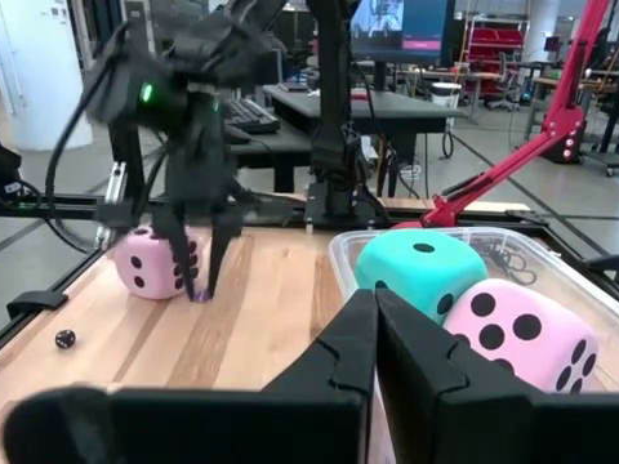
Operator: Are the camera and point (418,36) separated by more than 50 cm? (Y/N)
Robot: Y
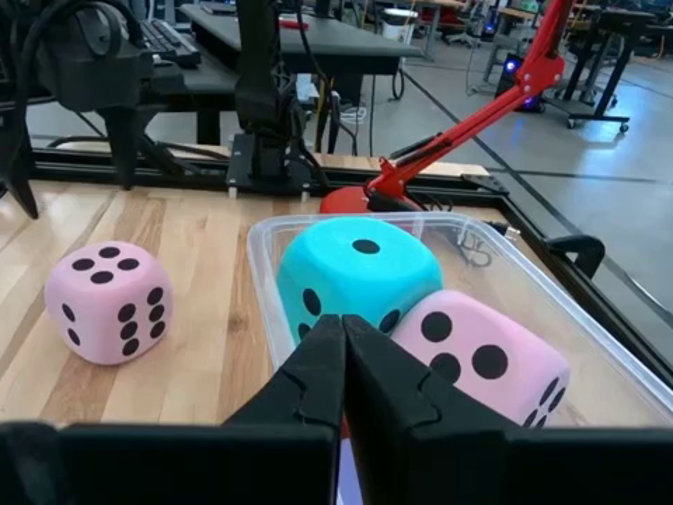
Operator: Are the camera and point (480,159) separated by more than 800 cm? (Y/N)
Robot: N
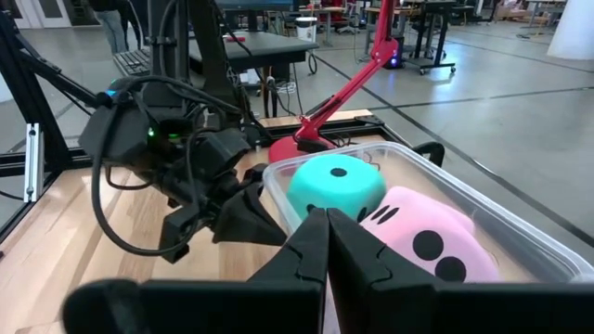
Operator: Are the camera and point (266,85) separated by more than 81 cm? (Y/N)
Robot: Y
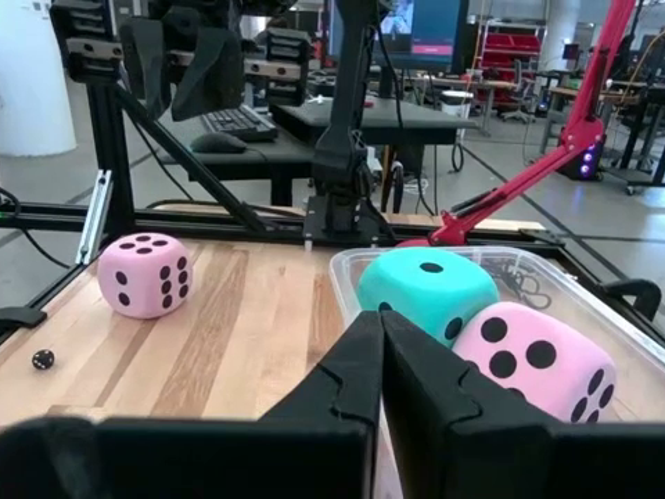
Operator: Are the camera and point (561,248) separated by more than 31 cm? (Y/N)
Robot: Y
